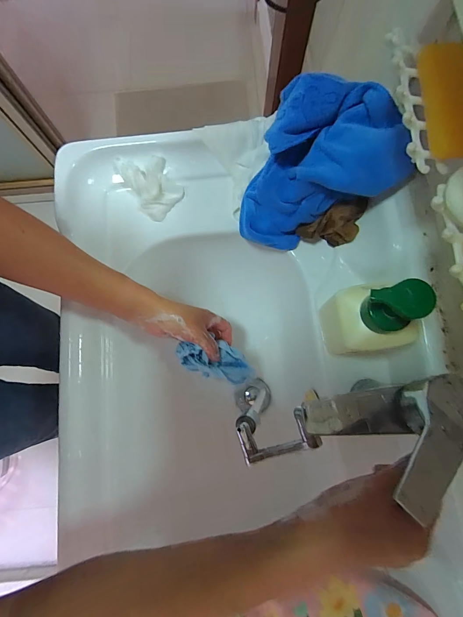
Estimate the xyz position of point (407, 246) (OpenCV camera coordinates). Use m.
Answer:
(0.224, -0.079, 0.391)

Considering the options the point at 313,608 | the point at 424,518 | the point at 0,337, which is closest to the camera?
the point at 424,518

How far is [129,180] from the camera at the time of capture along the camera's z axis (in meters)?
0.476

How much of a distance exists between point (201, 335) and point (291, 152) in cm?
27.1

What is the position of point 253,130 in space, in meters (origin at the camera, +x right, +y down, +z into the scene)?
(0.032, -0.258, 0.447)

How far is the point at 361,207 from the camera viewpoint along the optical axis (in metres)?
0.414

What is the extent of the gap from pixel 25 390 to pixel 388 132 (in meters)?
0.771

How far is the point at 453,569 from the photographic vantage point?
1.094 feet

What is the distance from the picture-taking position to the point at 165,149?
461mm

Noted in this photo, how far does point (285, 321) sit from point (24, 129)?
1.089 meters

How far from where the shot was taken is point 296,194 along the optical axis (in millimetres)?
406

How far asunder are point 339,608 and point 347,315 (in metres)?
0.334

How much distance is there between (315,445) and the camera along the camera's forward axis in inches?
12.65

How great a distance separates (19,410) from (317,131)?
697 millimetres

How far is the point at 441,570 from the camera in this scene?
34.0 cm

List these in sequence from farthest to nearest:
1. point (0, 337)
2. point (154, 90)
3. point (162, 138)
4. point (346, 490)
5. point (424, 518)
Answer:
1. point (154, 90)
2. point (0, 337)
3. point (162, 138)
4. point (346, 490)
5. point (424, 518)

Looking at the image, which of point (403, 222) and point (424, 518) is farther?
point (403, 222)

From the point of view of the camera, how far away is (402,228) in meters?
0.399

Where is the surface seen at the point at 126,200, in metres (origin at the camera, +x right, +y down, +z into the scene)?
(-0.163, -0.168, 0.482)

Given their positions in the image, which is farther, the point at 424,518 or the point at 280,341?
the point at 280,341

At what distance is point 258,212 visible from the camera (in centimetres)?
44.1

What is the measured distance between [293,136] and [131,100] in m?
1.443

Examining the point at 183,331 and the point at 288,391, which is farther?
the point at 288,391
